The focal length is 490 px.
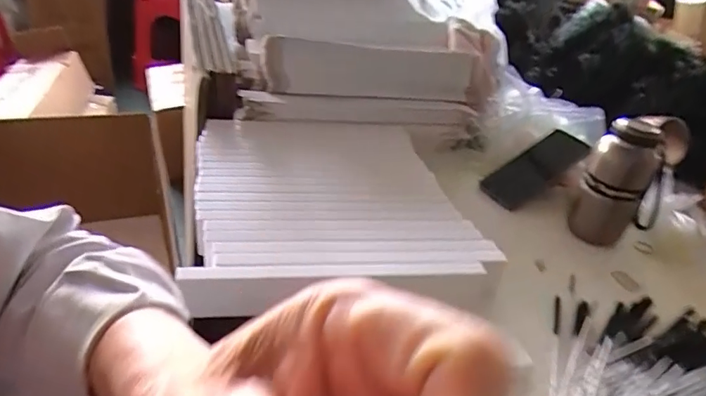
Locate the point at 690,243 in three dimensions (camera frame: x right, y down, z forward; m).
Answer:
(0.420, 0.057, 0.613)

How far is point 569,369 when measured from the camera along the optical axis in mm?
435

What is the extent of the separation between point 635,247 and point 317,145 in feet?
1.597

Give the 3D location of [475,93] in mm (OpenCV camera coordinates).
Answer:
(191, -165, 770)

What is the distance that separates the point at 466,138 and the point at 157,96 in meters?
1.626

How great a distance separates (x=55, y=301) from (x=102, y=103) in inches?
90.76

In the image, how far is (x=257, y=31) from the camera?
97.1 cm

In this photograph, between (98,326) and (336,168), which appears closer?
(98,326)

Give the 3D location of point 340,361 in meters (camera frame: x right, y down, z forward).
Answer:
(-0.003, 0.042, 0.124)

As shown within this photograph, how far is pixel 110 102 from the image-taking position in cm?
229.4

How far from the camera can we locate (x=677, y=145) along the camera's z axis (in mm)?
745

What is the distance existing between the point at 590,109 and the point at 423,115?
25.1 centimetres

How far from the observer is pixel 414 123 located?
808 millimetres

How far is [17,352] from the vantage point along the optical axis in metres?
0.260

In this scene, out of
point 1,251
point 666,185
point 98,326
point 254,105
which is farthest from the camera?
point 254,105

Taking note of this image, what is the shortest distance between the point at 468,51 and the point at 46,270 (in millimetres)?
684

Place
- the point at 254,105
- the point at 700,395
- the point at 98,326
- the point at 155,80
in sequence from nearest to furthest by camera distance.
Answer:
1. the point at 98,326
2. the point at 700,395
3. the point at 254,105
4. the point at 155,80

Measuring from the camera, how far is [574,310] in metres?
0.521

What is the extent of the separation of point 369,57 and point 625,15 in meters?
0.471

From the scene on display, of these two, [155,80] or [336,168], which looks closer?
[336,168]

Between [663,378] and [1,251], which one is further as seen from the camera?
[663,378]

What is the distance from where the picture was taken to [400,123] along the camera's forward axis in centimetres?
80.6

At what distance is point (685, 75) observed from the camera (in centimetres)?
78.2
